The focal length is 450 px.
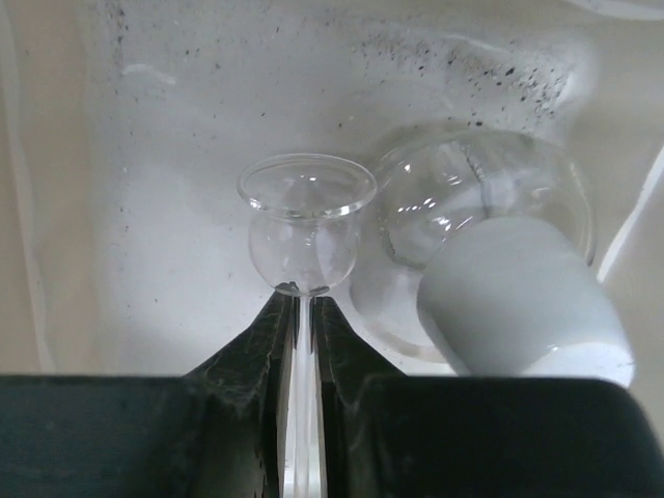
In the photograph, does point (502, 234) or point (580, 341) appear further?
point (502, 234)

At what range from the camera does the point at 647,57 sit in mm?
148

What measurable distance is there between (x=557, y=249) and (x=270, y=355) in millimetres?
68

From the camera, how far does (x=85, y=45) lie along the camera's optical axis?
0.13 m

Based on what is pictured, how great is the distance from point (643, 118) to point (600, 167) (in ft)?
0.07

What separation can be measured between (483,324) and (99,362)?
0.16 metres

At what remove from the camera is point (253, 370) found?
0.08 meters

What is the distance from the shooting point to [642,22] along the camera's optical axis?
15.0 cm

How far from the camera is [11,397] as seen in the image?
32 mm

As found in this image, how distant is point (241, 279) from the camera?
7.21 inches

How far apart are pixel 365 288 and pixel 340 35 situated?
0.10m

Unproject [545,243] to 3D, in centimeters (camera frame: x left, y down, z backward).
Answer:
(-4.9, -0.1, -10.5)

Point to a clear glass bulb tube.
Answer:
[306, 223]

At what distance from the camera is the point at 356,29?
0.15 metres

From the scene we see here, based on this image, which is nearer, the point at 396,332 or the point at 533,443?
the point at 533,443

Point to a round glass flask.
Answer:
[480,197]

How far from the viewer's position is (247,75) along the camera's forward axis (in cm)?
14.7

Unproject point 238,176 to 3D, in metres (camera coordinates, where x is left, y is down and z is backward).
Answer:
(0.034, -0.026, -0.162)

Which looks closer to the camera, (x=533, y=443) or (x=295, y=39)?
(x=533, y=443)
